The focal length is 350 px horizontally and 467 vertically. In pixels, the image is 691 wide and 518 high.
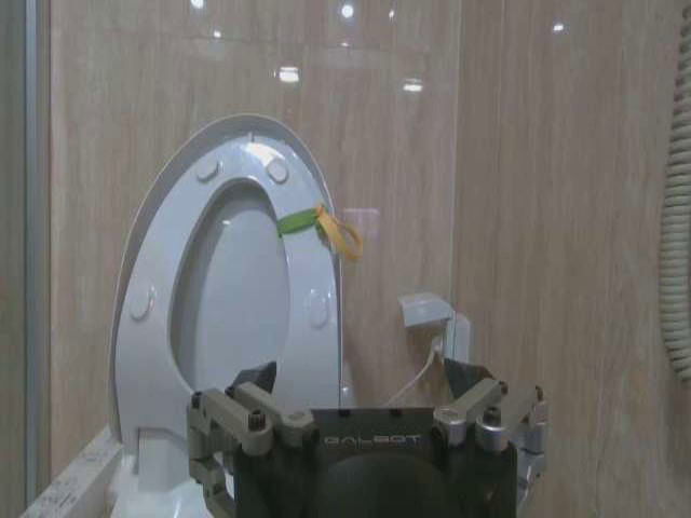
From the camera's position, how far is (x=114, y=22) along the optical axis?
2.876ft

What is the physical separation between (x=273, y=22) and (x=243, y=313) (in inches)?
23.25

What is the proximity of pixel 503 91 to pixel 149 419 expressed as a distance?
2.477 feet

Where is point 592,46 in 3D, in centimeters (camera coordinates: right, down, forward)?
(29.8, -19.8, 42.3)

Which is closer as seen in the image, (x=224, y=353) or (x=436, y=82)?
(x=224, y=353)

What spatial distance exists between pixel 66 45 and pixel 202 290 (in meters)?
0.675

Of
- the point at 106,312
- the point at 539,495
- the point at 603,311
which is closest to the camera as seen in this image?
the point at 603,311

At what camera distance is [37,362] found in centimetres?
86.7

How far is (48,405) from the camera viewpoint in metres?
0.860

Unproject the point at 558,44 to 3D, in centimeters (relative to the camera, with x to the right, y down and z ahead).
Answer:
(29.8, -23.1, 49.1)

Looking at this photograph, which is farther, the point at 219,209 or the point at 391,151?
the point at 391,151

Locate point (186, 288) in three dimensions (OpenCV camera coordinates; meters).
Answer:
(-0.287, 0.034, 0.617)

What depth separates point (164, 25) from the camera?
0.882m

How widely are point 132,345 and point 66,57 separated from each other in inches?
27.12

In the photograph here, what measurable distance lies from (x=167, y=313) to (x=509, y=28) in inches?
28.21

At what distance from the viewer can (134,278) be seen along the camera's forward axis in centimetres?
59.2

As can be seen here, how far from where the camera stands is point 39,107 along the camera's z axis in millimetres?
867

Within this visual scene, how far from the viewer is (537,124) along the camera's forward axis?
0.540 metres

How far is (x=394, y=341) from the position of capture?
893 millimetres

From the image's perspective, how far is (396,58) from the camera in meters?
0.912

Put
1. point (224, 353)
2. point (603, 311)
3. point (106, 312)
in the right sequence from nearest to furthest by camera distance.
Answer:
point (603, 311) → point (224, 353) → point (106, 312)

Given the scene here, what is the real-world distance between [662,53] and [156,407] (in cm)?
71.9
